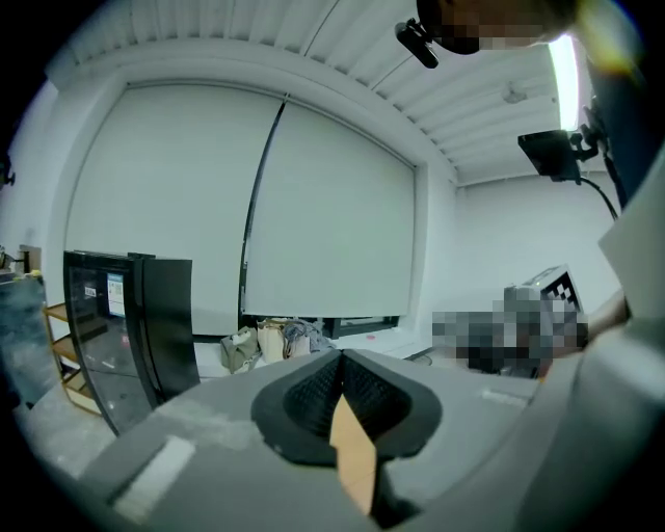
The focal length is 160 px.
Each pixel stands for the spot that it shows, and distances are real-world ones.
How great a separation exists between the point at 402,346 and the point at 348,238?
127.9 cm

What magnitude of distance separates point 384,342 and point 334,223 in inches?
51.05

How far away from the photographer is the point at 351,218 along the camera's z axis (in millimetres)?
1386

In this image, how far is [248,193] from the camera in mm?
989

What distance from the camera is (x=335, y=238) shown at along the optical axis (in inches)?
52.70

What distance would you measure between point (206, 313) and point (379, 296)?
61.50 inches

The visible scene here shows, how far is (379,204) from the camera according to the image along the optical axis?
1504mm

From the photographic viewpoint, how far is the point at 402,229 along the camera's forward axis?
1.663 m

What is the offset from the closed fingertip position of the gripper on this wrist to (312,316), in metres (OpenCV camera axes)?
(-0.210, 0.377, 1.223)

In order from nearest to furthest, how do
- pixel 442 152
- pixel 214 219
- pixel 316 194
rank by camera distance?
pixel 214 219, pixel 316 194, pixel 442 152

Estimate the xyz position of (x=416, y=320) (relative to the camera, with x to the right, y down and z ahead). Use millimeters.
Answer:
(936, 615, 1645)

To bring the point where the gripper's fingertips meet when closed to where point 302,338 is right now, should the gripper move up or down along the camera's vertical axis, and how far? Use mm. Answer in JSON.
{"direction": "down", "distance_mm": 425}

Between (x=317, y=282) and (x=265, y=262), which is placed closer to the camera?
(x=265, y=262)

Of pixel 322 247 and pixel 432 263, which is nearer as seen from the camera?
pixel 322 247

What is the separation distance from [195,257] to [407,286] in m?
2.063

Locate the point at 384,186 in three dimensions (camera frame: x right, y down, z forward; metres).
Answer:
(0.528, -0.864, 1.515)

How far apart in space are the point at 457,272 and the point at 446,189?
1218mm

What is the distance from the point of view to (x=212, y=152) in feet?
2.677

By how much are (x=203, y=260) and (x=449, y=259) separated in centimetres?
268.1

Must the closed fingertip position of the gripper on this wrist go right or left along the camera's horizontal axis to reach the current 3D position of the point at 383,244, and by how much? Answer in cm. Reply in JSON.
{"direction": "right", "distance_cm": 49.4}

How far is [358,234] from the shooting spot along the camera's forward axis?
1.431 metres

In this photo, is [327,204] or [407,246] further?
[407,246]

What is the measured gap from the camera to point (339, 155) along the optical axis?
1269 mm

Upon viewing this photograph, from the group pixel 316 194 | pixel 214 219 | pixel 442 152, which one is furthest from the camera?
pixel 442 152

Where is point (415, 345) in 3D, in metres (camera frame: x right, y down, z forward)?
(0.962, 0.941, 1.654)

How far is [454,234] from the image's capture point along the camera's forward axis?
192.9cm

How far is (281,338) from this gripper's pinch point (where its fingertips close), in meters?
1.075
